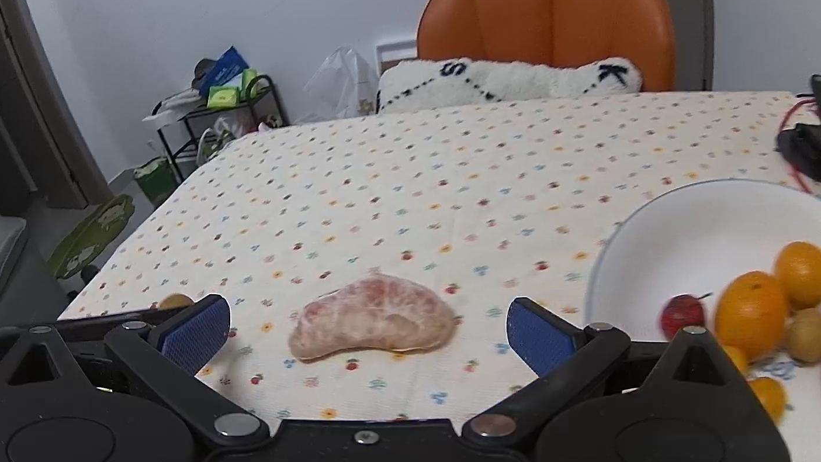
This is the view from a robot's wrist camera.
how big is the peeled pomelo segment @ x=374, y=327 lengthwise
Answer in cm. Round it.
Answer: 9 centimetres
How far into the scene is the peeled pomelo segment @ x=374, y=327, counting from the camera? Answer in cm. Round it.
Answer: 22 centimetres
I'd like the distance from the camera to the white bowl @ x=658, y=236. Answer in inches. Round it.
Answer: 8 inches
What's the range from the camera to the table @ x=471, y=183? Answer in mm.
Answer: 339 millimetres
